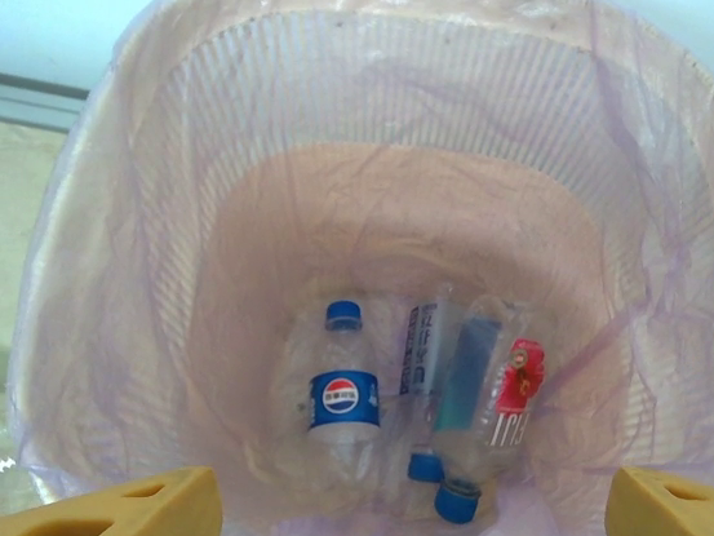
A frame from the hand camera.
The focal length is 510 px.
whats the distance gripper tips -> the pink liner @ (387,128)
Answer in mm.

233 millimeters.

By how much should the gripper move forward to bring its tips level with the blue-labelled bottle @ (344,408)? Answer in mm.

235 millimeters.

how much do we shift the wrist sideways to center the fingers on the blue-labelled bottle @ (344,408)
Answer in mm.

53 millimeters to the left.

